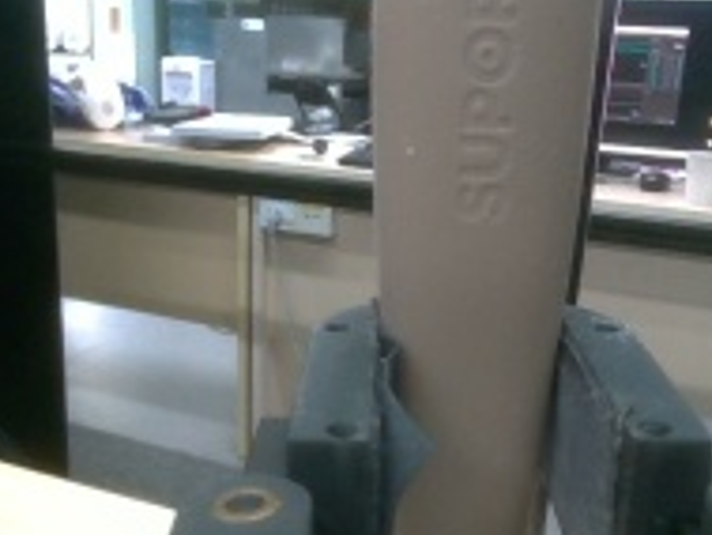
Question: If you stretched a string from the spot at pixel <194, 137> straight to the spot at pixel <438, 487>, how long would it be? Answer in m.
Answer: I'd say 1.833 m.

Question: What's the camera depth reading for the spot at pixel <163, 514>? Answer in m.
Answer: Depth: 0.642 m.

Question: When you look at this picture and think about how far things are from the camera, which would you say is nearer, the spot at pixel <299, 254> or the spot at pixel <438, 487>?
Answer: The spot at pixel <438, 487> is in front.

Question: From the camera, how far is the spot at pixel <457, 514>? Answer in m.
Answer: The camera is 0.100 m from the spot at pixel <457, 514>.

